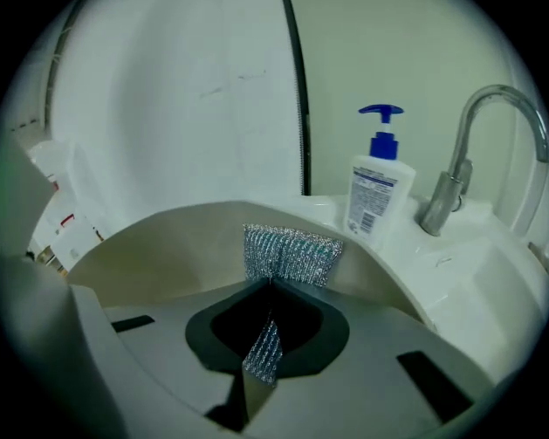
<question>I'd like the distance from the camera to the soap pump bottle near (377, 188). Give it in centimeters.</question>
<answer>11.4</answer>
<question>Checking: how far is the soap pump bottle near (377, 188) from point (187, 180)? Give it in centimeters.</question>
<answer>31.0</answer>
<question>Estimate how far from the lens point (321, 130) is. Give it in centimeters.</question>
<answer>16.9</answer>
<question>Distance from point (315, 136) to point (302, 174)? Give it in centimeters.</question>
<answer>6.2</answer>
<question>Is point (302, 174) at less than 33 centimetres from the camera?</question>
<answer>Yep</answer>
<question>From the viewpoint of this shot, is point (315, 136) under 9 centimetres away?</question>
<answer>Nope</answer>
